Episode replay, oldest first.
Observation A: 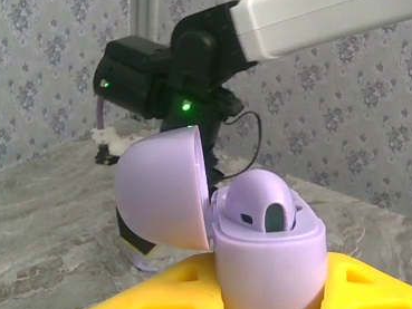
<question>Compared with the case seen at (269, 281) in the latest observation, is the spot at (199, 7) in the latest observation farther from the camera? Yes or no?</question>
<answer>Yes</answer>
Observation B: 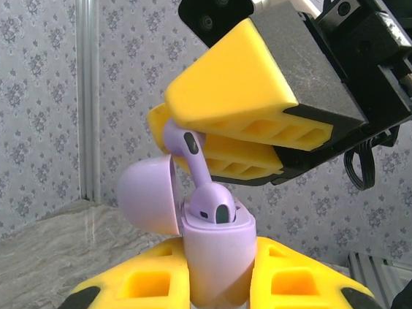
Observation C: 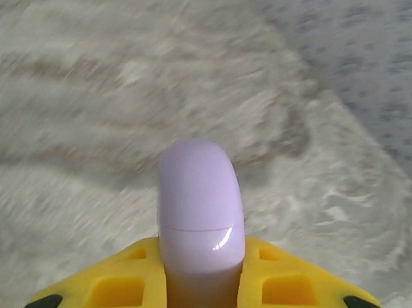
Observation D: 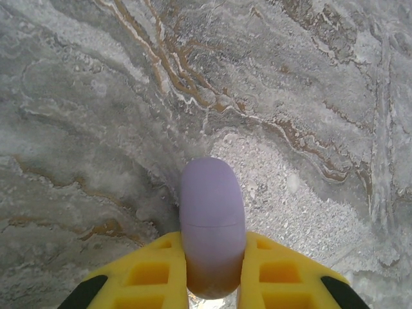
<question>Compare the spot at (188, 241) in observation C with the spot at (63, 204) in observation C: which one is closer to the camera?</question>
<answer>spot at (188, 241) in observation C</answer>
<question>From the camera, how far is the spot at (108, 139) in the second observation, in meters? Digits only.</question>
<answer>0.827</answer>
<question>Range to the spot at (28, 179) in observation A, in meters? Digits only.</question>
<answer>0.709</answer>
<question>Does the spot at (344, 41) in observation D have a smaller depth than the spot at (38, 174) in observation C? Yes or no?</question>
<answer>Yes</answer>
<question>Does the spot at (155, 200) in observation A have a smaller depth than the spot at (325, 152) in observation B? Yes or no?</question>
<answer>Yes</answer>
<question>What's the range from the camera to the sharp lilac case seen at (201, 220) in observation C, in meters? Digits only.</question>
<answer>0.073</answer>
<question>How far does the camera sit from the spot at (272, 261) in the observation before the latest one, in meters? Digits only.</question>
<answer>0.076</answer>
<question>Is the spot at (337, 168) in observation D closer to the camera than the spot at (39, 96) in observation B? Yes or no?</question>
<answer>Yes</answer>
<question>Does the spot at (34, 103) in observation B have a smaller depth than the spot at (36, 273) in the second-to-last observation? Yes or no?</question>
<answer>No</answer>
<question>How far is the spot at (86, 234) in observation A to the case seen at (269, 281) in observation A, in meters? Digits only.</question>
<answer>0.558</answer>
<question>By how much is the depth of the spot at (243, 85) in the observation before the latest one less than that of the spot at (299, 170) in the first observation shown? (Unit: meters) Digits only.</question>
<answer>0.371</answer>
